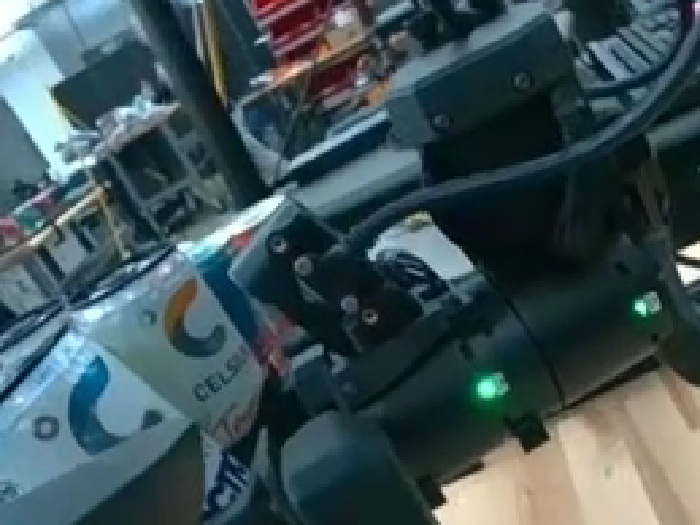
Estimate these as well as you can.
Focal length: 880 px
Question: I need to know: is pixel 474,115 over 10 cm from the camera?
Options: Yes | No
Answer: Yes

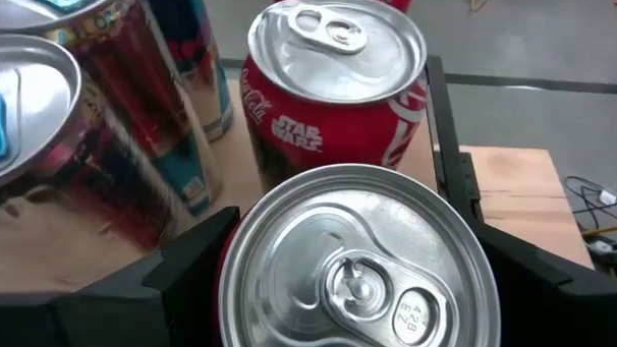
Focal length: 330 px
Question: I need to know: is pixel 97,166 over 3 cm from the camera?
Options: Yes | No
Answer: Yes

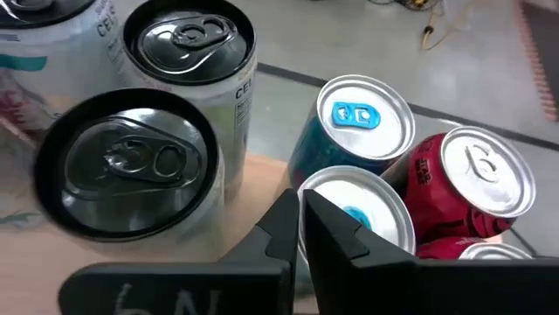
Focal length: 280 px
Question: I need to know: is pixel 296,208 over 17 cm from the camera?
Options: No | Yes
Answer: No

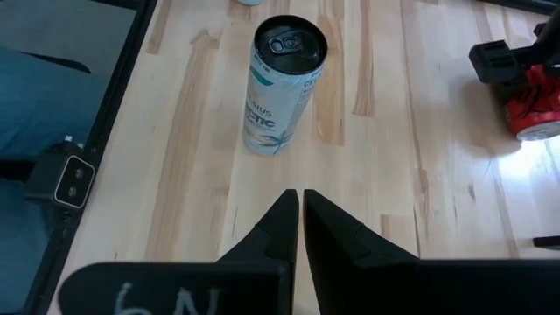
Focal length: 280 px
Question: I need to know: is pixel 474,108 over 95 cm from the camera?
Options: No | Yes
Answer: No

